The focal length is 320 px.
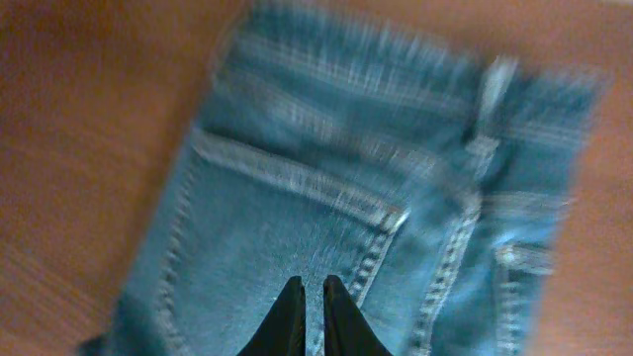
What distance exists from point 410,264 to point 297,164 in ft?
0.299

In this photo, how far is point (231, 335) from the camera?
0.194 m

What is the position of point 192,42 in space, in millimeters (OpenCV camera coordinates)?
(-113, -124, 290)

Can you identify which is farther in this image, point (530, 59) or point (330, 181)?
point (530, 59)

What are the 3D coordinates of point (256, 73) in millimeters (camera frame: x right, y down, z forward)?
(-38, -67, 204)

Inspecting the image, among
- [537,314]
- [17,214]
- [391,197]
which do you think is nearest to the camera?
[391,197]

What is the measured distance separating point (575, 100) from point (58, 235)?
0.407 m

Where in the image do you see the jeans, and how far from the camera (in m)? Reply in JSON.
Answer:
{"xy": [296, 218], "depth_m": 0.193}

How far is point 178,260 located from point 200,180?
5.6 cm

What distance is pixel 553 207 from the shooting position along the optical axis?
20.9 centimetres

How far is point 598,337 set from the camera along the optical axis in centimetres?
22.5

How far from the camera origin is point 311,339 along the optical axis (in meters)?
0.194

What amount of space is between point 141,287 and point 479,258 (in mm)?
227

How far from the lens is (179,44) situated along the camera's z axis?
29.1cm

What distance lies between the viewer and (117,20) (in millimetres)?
301

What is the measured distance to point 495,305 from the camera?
198 mm

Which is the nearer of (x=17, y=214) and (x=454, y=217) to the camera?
(x=454, y=217)

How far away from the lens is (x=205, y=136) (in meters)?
0.212
